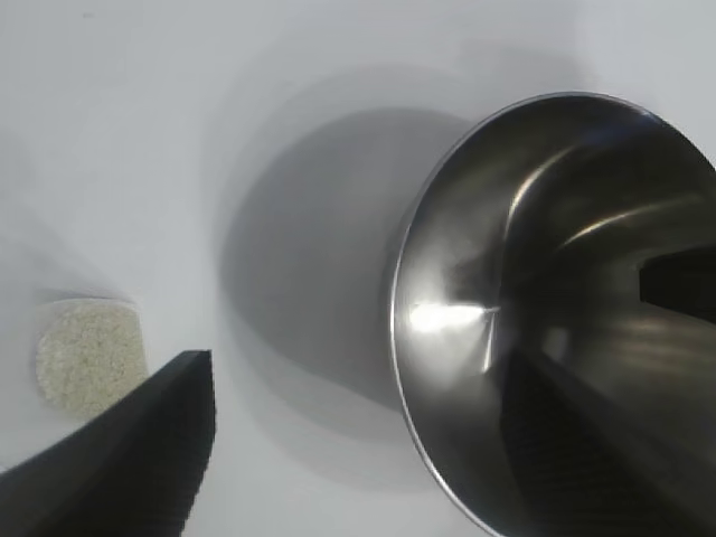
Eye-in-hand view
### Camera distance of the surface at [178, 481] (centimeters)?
10.2 centimeters

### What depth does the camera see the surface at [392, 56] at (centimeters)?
34.3 centimeters

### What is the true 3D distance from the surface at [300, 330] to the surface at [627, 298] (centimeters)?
17.5 centimeters

